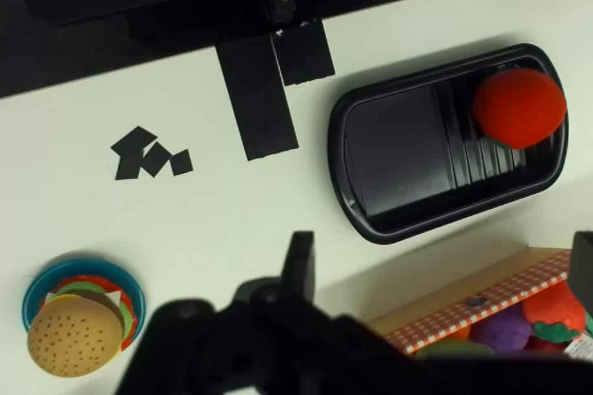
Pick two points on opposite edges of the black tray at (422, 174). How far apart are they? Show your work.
Actual size ≈ 15.4 cm
Opposite edges: (429, 69), (469, 215)
Size in pixels = sqrt((469 - 429)^2 + (215 - 69)^2) = 151 px
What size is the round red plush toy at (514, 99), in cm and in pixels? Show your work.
Actual size ≈ 7.6 cm
Opposite edges: (498, 73), (540, 141)
Size in pixels = sqrt((540 - 498)^2 + (141 - 73)^2) = 80 px
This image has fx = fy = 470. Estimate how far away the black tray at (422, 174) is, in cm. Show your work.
Distance = focal length * actual size / size in pixels = 470 * 15.4 / 151 = 47.9 cm
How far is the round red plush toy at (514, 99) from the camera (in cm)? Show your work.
Distance = focal length * actual size / size in pixels = 470 * 7.6 / 80 = 44.6 cm
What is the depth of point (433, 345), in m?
0.456
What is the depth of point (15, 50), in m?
0.943
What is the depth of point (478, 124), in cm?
46.9
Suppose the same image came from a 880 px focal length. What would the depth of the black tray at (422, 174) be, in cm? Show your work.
Distance = focal length * actual size / size in pixels = 880 * 15.4 / 151 = 89.7 cm
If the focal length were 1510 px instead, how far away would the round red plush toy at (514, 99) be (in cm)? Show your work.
Distance = focal length * actual size / size in pixels = 1510 * 7.6 / 80 = 143.4 cm
